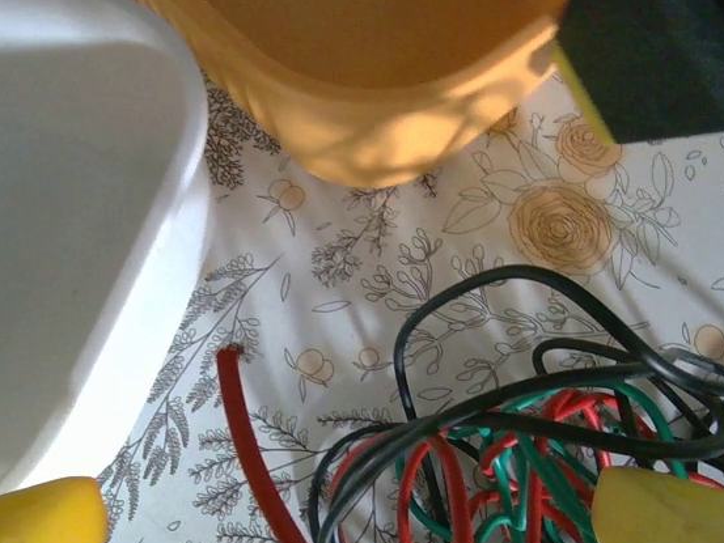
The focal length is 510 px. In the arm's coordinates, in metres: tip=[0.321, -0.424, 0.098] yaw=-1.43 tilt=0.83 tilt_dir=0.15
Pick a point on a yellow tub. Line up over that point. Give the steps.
Yellow tub: at (348, 63)
Going straight down, the gripper lands at: (350, 504)
Gap right in the image ≈ 0.003 m
Gap up in the image ≈ 0.174 m
Image right, in the arm's axes = (cos(yaw), sin(yaw)) = (cos(-1.43), sin(-1.43)) = (0.140, -0.990)
Image up, in the arm's axes = (-sin(yaw), cos(yaw)) = (0.990, 0.140)
Move = gap right × image right + gap up × image up = 0.003 × (0.140, -0.990) + 0.174 × (0.990, 0.140) = (0.173, 0.021) m
New position = tip + move = (0.321, -0.424) + (0.173, 0.021) = (0.494, -0.403) m
Distance to move = √(0.173² + 0.021²) = 0.174 m
Lined up to begin with (within 0.02 m)? 0.174 ≥ 0.02, so no
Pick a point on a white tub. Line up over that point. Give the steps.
White tub: at (60, 107)
Going straight down, the gripper lands at: (350, 504)
Gap right in the image ≈ -0.110 m
Gap up in the image ≈ 0.147 m
Image right, in the arm's axes = (cos(yaw), sin(yaw)) = (cos(-1.43), sin(-1.43)) = (0.140, -0.990)
Image up, in the arm's axes = (-sin(yaw), cos(yaw)) = (0.990, 0.140)
Move = gap right × image right + gap up × image up = -0.110 × (0.140, -0.990) + 0.147 × (0.990, 0.140) = (0.130, 0.129) m
New position = tip + move = (0.321, -0.424) + (0.130, 0.129) = (0.451, -0.295) m
Distance to move = √(0.130² + 0.129²) = 0.183 m
Lined up to begin with (within 0.02 m)? 0.183 ≥ 0.02, so no
